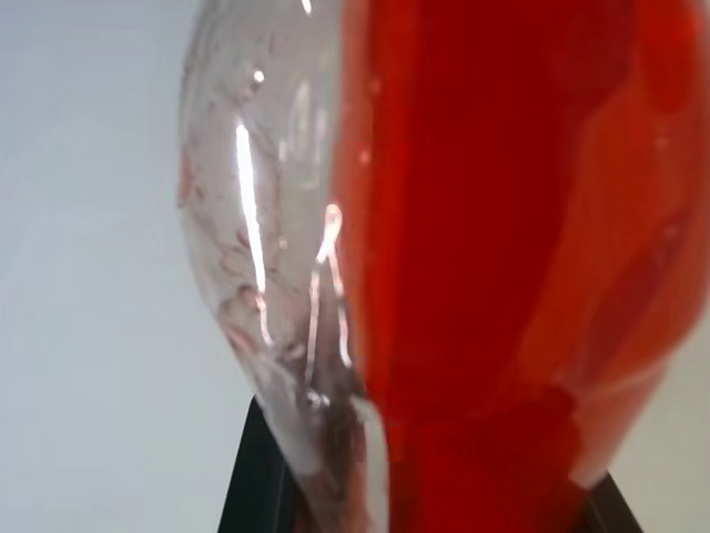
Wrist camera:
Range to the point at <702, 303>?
18.8 cm
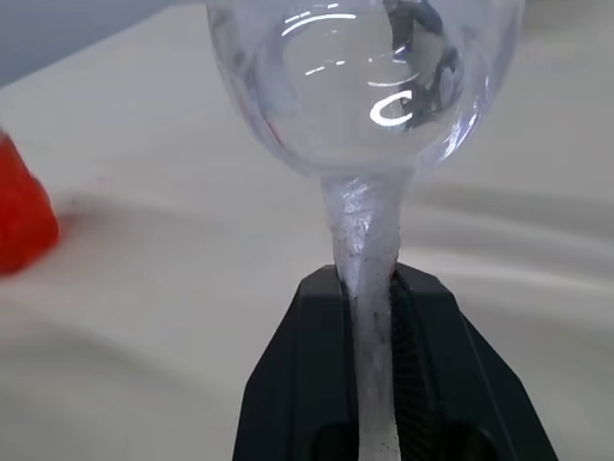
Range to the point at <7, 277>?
28.8 cm
